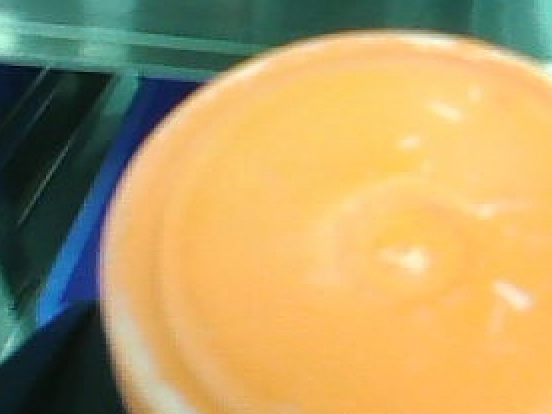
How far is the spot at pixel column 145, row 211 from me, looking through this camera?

The spot at pixel column 145, row 211 sits about 3.5 inches away.

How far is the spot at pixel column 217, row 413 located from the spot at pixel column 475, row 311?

It's about 0.8 inches.

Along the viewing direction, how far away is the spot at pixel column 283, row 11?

Looks like 19.1 inches.

